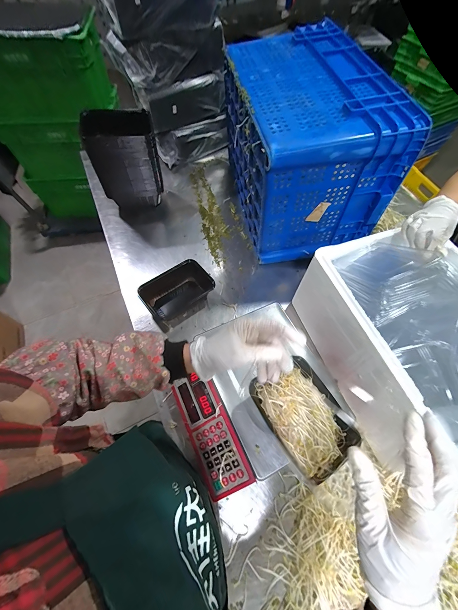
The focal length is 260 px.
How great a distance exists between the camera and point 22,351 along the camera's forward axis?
31.6 cm

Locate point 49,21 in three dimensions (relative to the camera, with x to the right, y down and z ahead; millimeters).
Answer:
(-741, -1170, 1066)

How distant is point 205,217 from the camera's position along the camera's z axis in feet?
2.92

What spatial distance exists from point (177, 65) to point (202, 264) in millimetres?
628

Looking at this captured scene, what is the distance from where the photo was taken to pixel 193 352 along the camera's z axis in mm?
342

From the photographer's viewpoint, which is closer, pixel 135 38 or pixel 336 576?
pixel 336 576

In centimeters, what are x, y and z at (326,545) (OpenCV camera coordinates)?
(17.8, 43.7, 46.8)

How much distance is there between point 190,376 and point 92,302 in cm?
138.7

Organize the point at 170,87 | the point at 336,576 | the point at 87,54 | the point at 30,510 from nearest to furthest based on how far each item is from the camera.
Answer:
the point at 30,510 < the point at 336,576 < the point at 170,87 < the point at 87,54

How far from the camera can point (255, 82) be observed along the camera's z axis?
0.62 metres

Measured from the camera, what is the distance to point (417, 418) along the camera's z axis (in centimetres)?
23.9

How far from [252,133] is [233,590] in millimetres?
900

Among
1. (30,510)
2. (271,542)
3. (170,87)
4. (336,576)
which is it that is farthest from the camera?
(170,87)

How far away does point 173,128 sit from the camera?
946mm

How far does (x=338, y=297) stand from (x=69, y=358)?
0.48 meters

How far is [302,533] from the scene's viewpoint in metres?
0.48

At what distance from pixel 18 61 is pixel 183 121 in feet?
2.71

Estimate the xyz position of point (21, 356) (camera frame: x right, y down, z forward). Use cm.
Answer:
(-25.2, 6.3, 31.3)

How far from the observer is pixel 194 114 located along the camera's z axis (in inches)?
36.77

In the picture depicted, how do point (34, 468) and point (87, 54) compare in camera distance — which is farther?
point (87, 54)

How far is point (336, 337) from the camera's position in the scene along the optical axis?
579 millimetres

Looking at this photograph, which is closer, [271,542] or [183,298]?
[271,542]

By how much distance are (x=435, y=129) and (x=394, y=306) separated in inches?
86.90
